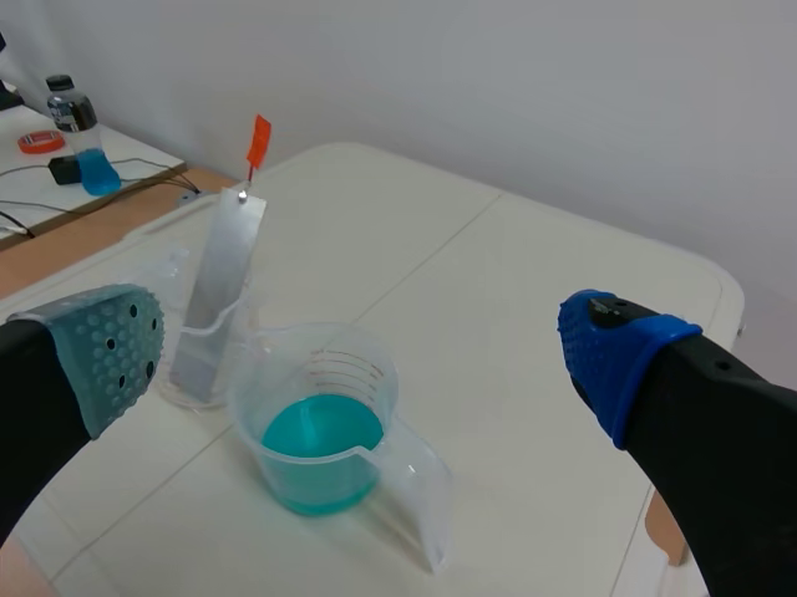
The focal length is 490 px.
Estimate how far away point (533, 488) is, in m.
0.32
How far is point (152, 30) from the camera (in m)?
0.93
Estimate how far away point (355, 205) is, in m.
0.58
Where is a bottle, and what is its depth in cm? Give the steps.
Pixel: (70, 108)
Endpoints: (67, 140), (97, 127)
Size in pixels = √((97 - 67)² + (140 - 127)²) = 33 px
True size ≈ 5.9 cm
Distance = focal length × true size / size in pixels = 490 × 5.9 / 33 = 87.6 cm
